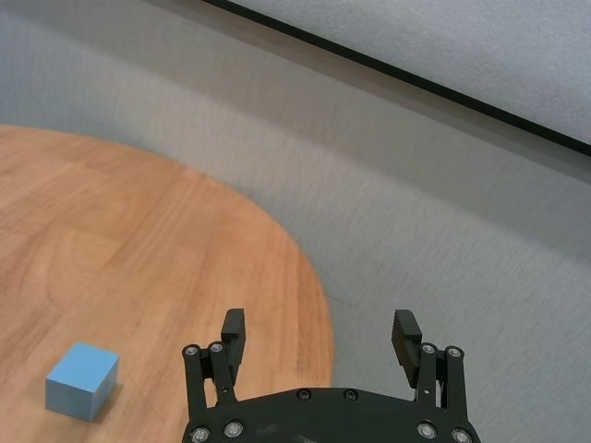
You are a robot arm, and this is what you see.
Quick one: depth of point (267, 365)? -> 30.4 cm.
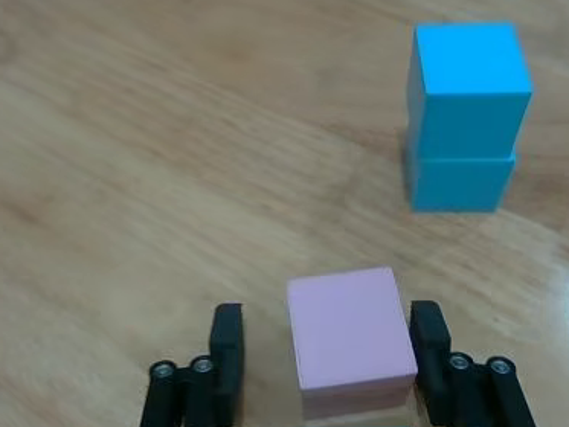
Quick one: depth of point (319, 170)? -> 22.4 cm.
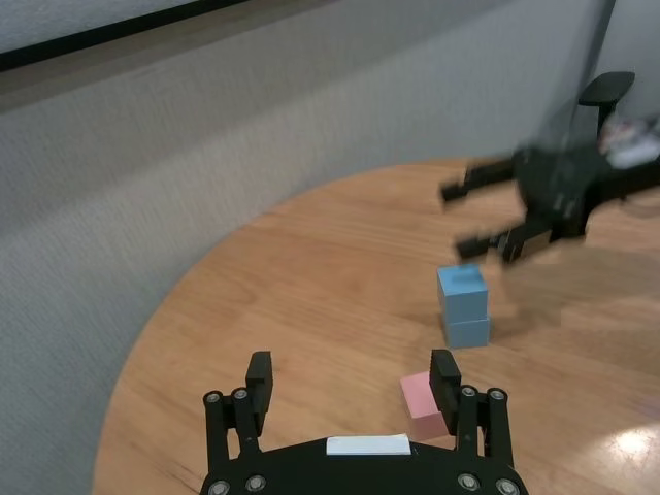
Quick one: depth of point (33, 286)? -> 37.3 cm.
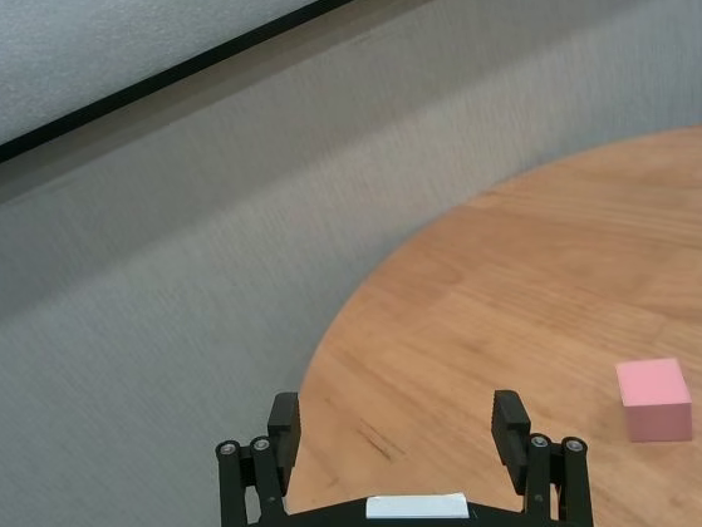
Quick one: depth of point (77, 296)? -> 45.4 cm.
